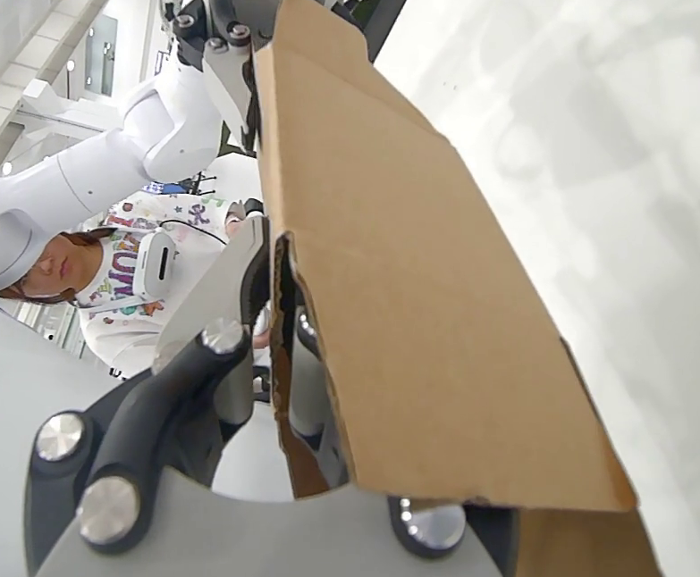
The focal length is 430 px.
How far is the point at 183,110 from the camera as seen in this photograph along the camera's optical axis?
0.40 m

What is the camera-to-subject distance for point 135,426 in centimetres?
6.7

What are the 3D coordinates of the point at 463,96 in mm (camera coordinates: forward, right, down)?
(411, 113, -190)

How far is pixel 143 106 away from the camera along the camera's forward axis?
419 millimetres

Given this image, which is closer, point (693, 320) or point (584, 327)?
point (693, 320)

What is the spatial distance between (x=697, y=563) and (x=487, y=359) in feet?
0.72

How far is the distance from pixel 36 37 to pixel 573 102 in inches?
294.86

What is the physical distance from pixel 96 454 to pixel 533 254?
0.32 meters

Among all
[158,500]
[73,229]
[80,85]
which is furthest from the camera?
[80,85]

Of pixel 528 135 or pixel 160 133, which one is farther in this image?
pixel 160 133

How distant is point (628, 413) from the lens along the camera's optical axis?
259mm

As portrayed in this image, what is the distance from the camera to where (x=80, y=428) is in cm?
7.0

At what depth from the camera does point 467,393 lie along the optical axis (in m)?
0.08

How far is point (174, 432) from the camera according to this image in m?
0.07

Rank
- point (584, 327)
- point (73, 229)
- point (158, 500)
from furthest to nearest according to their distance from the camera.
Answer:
1. point (73, 229)
2. point (584, 327)
3. point (158, 500)

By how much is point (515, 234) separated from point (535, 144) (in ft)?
0.23

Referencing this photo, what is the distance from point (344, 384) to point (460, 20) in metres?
0.47

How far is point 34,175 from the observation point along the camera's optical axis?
45.5 cm

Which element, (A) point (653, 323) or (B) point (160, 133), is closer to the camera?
(A) point (653, 323)

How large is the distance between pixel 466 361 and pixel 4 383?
1.478ft

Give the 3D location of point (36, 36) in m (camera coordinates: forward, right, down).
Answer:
(5.036, -4.538, -3.601)

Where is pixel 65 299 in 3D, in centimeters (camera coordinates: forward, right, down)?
(84.1, -59.9, 2.9)

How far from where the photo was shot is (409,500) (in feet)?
0.21
